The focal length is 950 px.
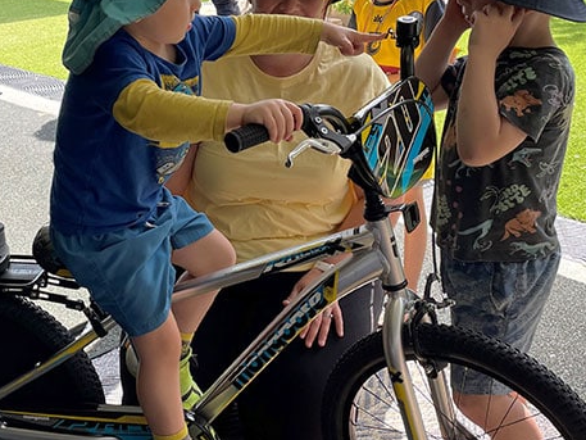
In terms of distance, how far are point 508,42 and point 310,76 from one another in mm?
766

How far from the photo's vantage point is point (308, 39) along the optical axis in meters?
2.18

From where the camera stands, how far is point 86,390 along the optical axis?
2.31 meters

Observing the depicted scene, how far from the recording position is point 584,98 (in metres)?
6.07

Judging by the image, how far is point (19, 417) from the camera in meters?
2.29

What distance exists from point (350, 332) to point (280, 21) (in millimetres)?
1011

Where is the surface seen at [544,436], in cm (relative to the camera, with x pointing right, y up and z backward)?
(57, -49, -214)

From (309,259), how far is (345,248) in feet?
0.30

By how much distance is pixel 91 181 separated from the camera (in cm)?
196

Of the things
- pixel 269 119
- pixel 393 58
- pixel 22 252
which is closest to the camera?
pixel 269 119

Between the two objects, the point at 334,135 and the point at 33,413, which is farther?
the point at 33,413

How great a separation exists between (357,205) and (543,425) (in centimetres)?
85

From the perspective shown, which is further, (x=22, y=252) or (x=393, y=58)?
(x=22, y=252)

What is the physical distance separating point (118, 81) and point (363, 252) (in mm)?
624

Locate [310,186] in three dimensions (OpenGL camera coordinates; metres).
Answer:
(0.05, 0.09, -2.59)

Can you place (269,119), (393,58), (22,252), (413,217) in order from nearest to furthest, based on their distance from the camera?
(269,119) < (413,217) < (393,58) < (22,252)

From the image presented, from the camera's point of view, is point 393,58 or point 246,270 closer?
point 246,270

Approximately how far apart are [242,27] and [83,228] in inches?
23.3

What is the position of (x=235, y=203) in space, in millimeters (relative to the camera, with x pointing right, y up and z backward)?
(-160, 46, -2632)

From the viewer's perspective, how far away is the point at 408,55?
196cm

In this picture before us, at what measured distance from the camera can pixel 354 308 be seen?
2.78 meters

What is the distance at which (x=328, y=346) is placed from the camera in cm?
275

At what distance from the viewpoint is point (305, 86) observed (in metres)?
2.62
